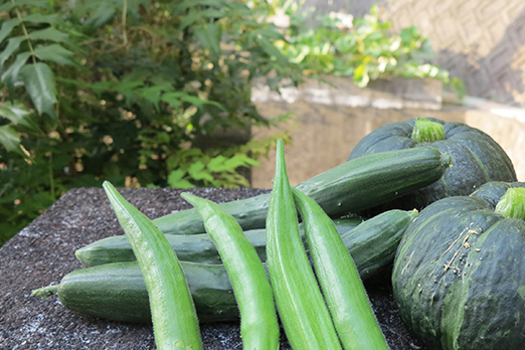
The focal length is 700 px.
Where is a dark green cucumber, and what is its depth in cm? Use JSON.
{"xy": [210, 280], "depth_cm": 39.0}
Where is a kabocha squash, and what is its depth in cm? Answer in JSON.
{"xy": [521, 285], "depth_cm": 33.8}
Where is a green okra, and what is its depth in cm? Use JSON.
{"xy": [307, 313], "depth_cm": 35.1}
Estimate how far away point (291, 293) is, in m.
0.36
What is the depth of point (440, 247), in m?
0.36
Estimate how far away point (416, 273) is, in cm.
36.4
